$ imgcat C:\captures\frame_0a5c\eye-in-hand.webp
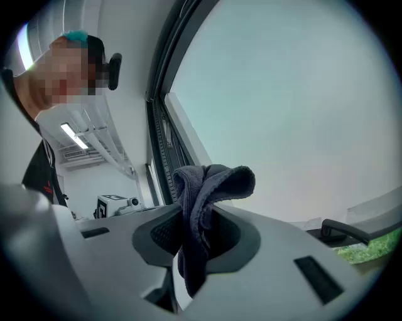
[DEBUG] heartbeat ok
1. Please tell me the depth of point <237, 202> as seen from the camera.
32.6 centimeters.
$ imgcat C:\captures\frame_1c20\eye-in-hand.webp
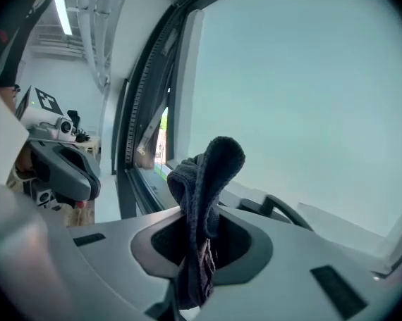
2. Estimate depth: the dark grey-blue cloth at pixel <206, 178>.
8.0 centimeters.
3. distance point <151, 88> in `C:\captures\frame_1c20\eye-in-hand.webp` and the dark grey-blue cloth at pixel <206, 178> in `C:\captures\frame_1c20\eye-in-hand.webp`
40.4 centimeters.
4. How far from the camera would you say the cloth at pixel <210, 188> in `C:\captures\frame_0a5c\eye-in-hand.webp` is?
8.0 centimeters.
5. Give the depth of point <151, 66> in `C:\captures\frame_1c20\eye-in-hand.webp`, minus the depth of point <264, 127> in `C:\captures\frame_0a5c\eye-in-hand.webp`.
8.8 centimeters.
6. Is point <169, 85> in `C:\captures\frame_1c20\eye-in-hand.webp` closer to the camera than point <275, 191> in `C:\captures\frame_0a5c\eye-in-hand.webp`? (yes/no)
No.
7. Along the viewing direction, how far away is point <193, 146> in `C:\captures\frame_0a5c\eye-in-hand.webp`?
43.2 centimeters.
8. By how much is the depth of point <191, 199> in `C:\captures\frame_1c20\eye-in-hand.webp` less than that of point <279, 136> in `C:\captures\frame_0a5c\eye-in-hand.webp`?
9.0 centimeters.
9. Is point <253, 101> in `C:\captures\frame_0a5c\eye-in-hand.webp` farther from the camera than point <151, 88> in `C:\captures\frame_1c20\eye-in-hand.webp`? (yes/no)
No.
